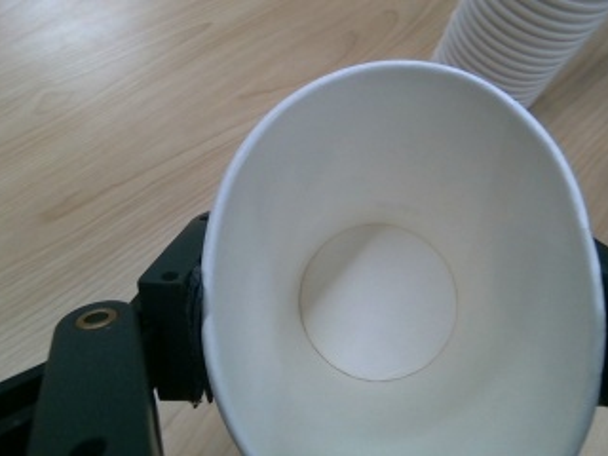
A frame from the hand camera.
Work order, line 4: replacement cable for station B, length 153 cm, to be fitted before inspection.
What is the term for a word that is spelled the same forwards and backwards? Such a word is called a palindrome.
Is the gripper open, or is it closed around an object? The gripper is closed around an object.
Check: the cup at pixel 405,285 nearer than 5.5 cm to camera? No.
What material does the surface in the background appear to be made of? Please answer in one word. Wood
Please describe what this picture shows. A dark gripper holds an empty white paper cup above a light wood-grain surface, with a stack of similar white cups partly visible behind it.
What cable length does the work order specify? 153 cm
